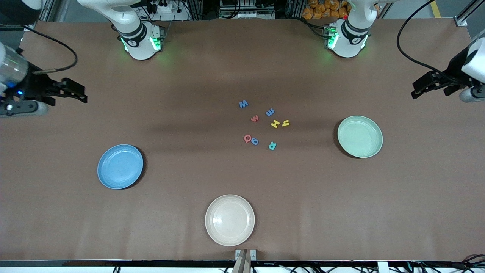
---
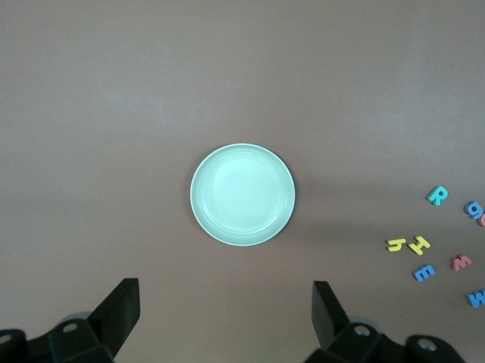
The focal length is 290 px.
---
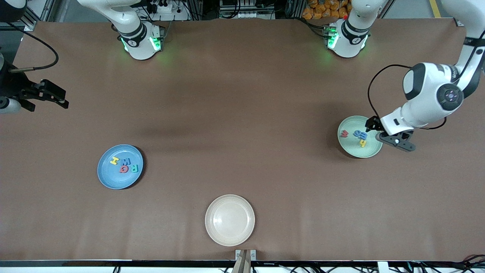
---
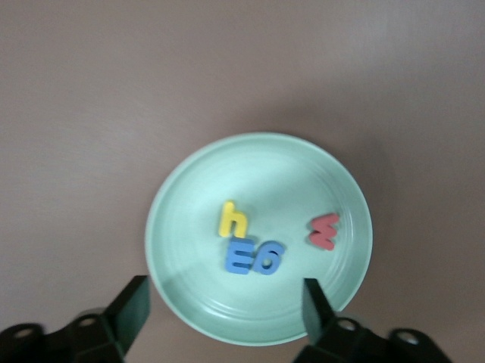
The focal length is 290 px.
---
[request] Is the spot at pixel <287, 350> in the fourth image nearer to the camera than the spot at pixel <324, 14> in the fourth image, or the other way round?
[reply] the spot at pixel <324, 14> in the fourth image
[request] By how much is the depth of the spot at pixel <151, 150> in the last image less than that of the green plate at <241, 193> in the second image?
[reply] 31.6 centimetres
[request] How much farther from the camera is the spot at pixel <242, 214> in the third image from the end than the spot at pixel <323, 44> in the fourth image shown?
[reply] 33.3 centimetres
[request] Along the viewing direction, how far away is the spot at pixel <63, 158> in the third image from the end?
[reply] 57.7 centimetres
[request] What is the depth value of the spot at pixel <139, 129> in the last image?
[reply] 26.3 centimetres
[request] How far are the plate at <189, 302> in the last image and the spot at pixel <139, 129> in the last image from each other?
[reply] 16.9 centimetres
